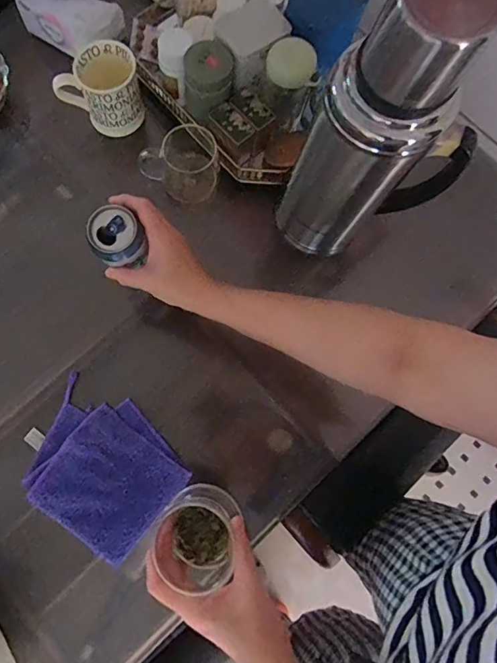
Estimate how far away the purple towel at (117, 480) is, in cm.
57.5
